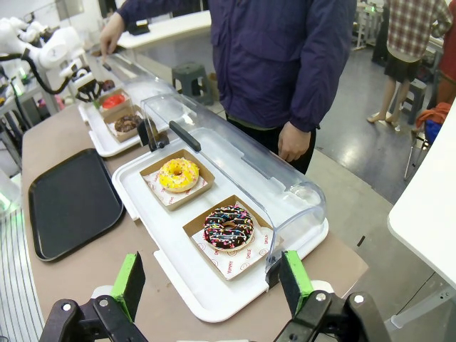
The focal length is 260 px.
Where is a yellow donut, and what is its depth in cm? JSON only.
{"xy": [179, 174], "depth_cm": 60.3}
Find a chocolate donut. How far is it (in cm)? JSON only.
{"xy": [127, 122], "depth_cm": 77.1}
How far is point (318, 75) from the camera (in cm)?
52.1
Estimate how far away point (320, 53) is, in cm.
49.8
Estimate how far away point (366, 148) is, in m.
1.867
